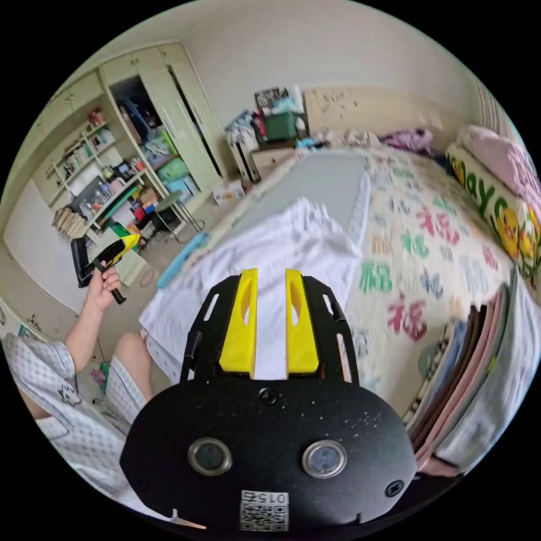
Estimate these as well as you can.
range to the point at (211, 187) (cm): 230
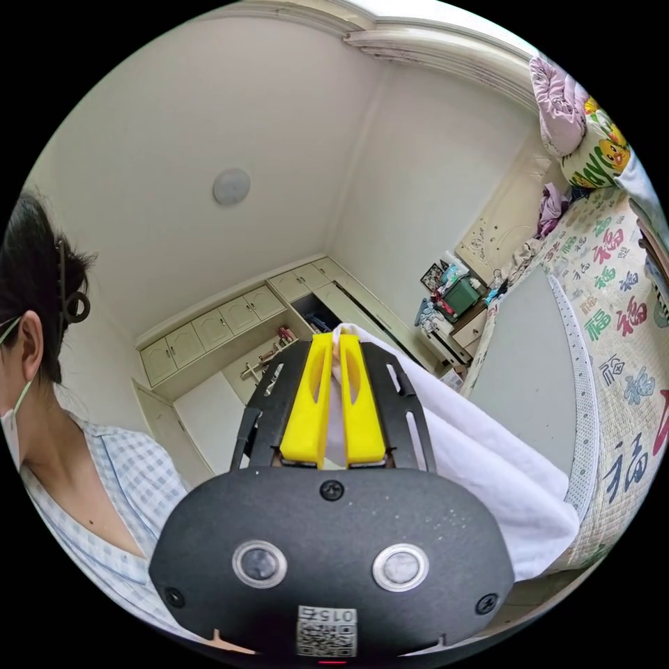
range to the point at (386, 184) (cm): 212
